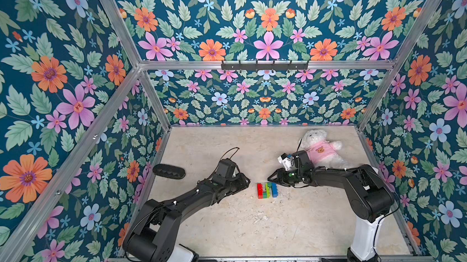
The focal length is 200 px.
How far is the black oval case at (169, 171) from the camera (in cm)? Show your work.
Edge pixels: (152, 168), (186, 174)
True size ≈ 17.2 cm
Size in pixels = sqrt((186 - 152)^2 + (174 - 168)^2) = 35 px
Distance = focal length * true size / size in pixels = 200 * 17.2 / 35 = 98.3 cm
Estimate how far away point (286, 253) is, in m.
0.795
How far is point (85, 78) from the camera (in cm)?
68.3
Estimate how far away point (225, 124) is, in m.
1.257
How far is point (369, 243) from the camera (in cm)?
59.6
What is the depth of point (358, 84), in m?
1.053
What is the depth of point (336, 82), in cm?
103.9
